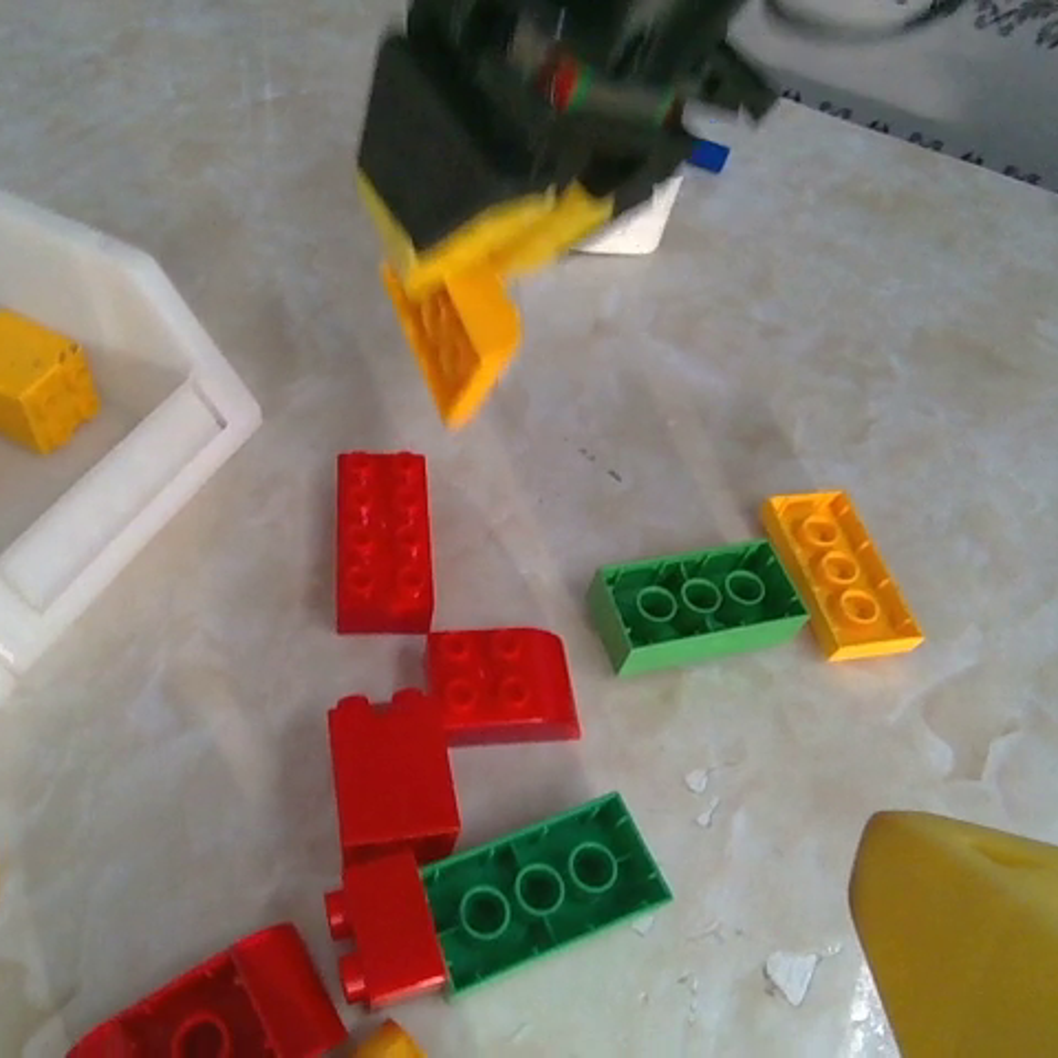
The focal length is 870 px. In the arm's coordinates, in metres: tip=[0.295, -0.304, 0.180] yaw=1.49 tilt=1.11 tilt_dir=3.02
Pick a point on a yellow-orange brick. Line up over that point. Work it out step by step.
Yellow-orange brick: pixel (457, 342)
Where the gripper would land: (372, 1043)
Gap right in the image: about 0.016 m
Gap up in the image: about 0.170 m
Image right, in the arm's axes = (cos(yaw), sin(yaw)) = (cos(1.49), sin(1.49)) = (0.081, 0.997)
Image up, in the arm's axes = (-sin(yaw), cos(yaw)) = (-0.997, 0.081)
Move = gap right * image right + gap up * image up = 0.016 * (0.081, 0.997) + 0.170 * (-0.997, 0.081) = (-0.168, 0.030) m
Goal = tip + move = (0.295, -0.304) + (-0.168, 0.030) = (0.127, -0.274) m
Distance to move = sqrt((-0.168)^2 + 0.030^2) = 0.171 m
Already lined up (within 0.02 m)? 0.171 >= 0.02, so no
